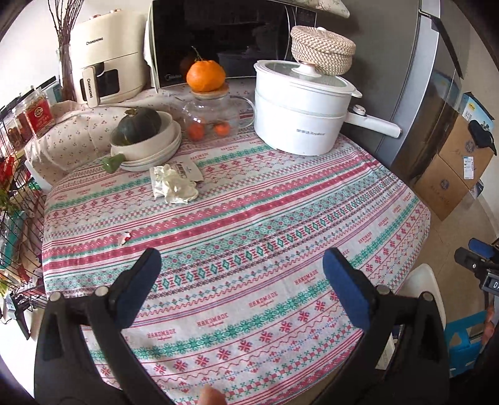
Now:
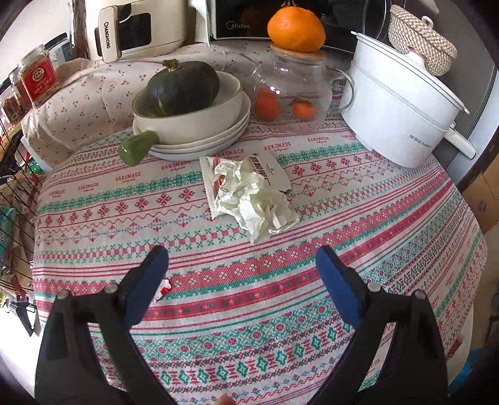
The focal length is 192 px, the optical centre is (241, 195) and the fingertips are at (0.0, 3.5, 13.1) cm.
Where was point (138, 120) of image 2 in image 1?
[113, 148]
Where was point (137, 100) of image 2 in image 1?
[112, 135]
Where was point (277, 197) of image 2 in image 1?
[184, 182]
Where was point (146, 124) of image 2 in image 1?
[118, 150]
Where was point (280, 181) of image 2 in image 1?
[194, 176]
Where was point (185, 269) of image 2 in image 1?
[138, 227]
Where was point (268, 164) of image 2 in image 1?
[188, 167]
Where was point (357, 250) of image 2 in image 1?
[247, 212]
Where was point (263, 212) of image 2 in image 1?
[172, 190]
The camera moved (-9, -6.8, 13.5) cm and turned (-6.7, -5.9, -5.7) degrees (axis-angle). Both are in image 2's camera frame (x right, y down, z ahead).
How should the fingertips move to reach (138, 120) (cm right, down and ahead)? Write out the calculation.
In image 1: (113, 148)
Lens distortion: too large to triangulate
Estimated depth ~ 19.1 cm
Right of the camera ~ -12.2 cm
Down from the camera ~ -8.9 cm
From the fingertips = (right, down, depth) - fingertips = (-12.2, -8.9, 19.1) - (0.0, 3.5, 13.1) = (-12.2, -12.4, 6.0) cm
Between the fingers? no
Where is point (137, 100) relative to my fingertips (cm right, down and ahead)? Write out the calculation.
In image 1: (112, 135)
Lens distortion: too large to triangulate
Estimated depth ~ 20.8 cm
Right of the camera ~ -14.0 cm
Down from the camera ~ -12.9 cm
From the fingertips = (right, down, depth) - fingertips = (-14.0, -12.9, 20.8) - (0.0, 3.5, 13.1) = (-14.0, -16.4, 7.7) cm
Between the fingers? no
